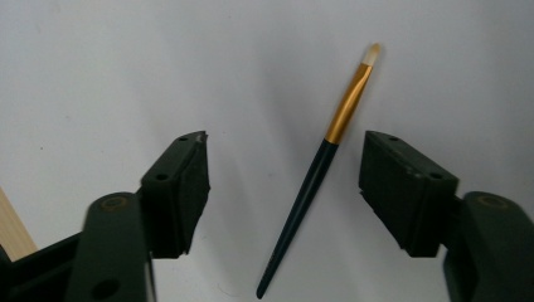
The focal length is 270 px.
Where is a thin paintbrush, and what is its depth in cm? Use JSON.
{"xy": [325, 154], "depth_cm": 12.7}
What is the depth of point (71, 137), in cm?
17.6
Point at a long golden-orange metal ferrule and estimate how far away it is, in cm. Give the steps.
Position in the image: (348, 106)
Edge pixels: (330, 142), (366, 66)
Size in the image = √((366 - 330)² + (142 - 66)²) = 84 px
True size ≈ 3.5 cm
Depth = focal length · true size / size in the image = 270 · 3.5 / 84 = 11.2 cm
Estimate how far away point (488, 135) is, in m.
0.11
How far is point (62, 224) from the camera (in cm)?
20.6
